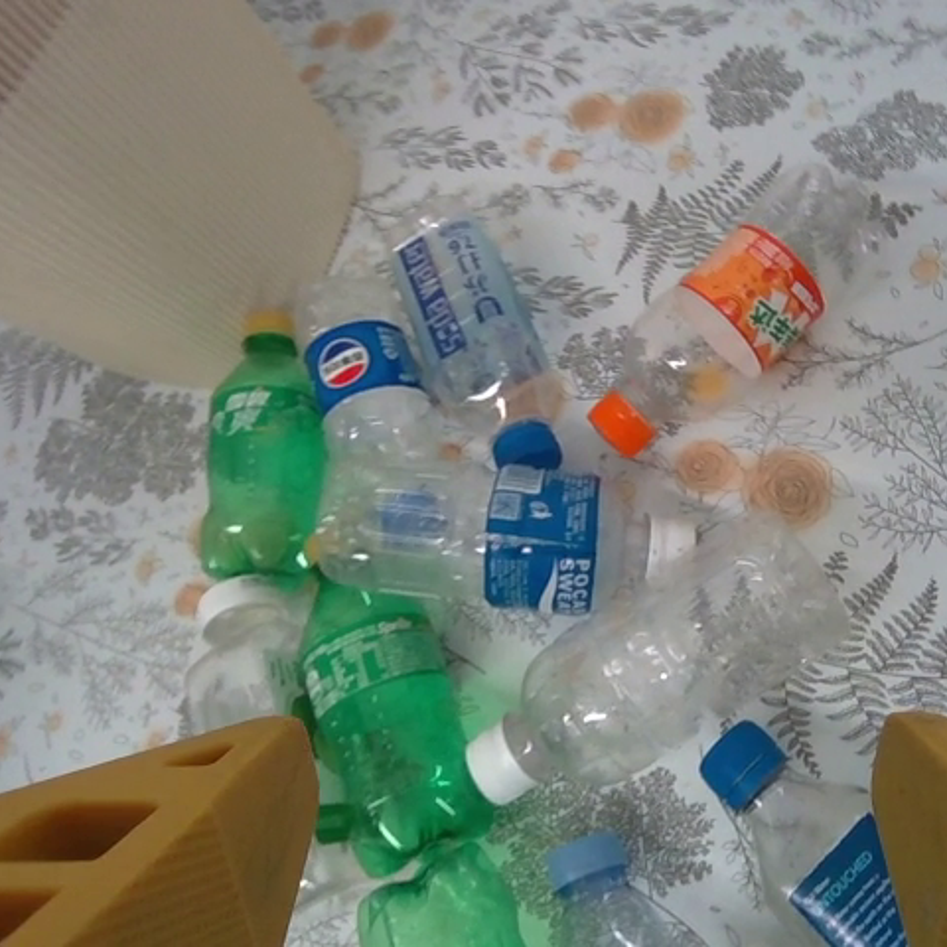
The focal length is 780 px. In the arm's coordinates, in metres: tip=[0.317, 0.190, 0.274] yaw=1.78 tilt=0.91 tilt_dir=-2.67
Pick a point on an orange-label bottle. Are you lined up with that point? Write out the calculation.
Orange-label bottle: at (736, 318)
Going straight down, the gripper lands at: (782, 788)
Error right in the image ≈ 0.001 m
Error up in the image ≈ 0.189 m
Image right, in the arm's axes = (cos(yaw), sin(yaw)) = (cos(1.78), sin(1.78)) = (-0.208, 0.978)
Image up, in the arm's axes = (-sin(yaw), cos(yaw)) = (-0.978, -0.208)
Move = error right * image right + error up * image up = 0.001 * (-0.208, 0.978) + 0.189 * (-0.978, -0.208) = (-0.185, -0.038) m
New position = tip + move = (0.317, 0.190) + (-0.185, -0.038) = (0.132, 0.152) m
Distance to move = sqrt((-0.185)^2 + (-0.038)^2) = 0.189 m
Lined up (within 0.02 m)? 0.189 >= 0.02, so no
